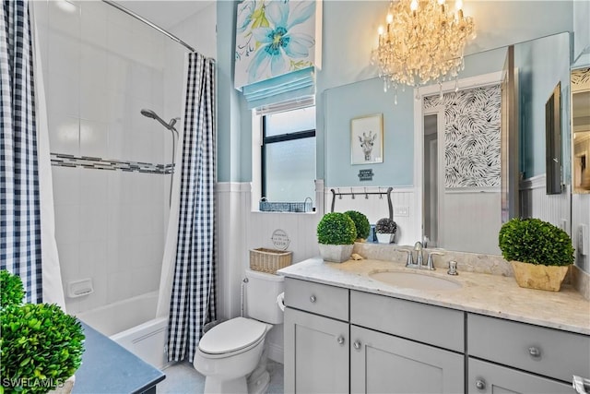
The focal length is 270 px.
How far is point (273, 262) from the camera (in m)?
1.968
